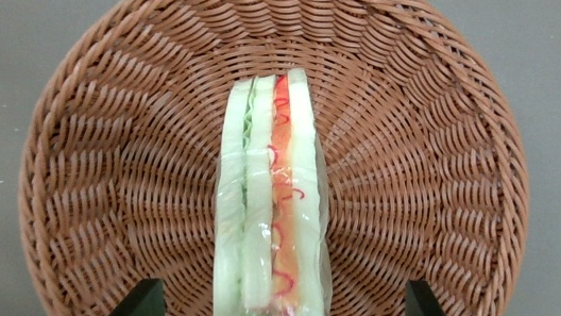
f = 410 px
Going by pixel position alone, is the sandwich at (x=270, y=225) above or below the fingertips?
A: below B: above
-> B
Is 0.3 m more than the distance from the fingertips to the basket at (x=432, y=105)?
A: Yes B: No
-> A
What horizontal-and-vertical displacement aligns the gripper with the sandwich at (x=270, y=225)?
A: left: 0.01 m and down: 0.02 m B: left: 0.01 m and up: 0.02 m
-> B
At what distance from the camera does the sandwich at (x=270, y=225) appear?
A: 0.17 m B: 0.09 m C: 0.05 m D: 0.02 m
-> A
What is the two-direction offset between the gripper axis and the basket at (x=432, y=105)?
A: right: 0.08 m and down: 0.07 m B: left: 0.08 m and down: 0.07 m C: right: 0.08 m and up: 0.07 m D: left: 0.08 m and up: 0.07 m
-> C
